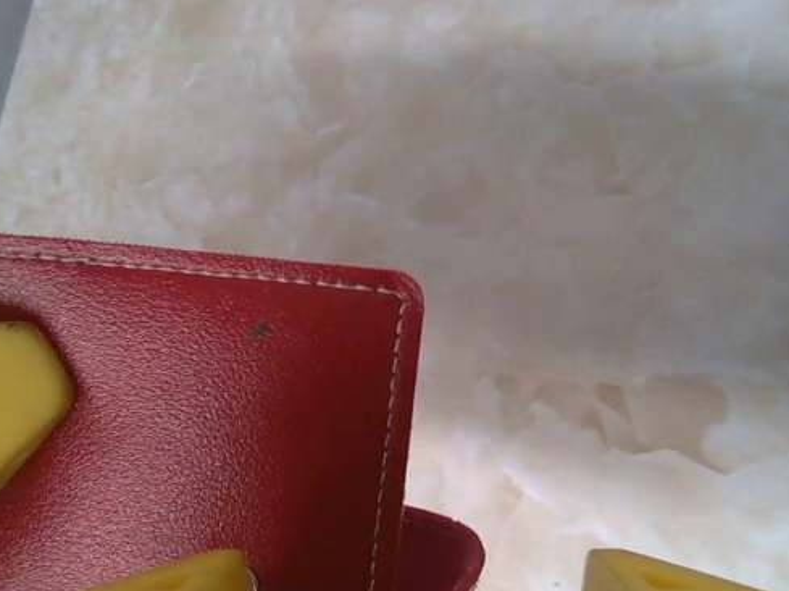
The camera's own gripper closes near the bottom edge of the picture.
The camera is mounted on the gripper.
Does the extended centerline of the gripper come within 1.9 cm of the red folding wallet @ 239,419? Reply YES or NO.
NO.
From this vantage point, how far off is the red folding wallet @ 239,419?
Around 10.0 cm.
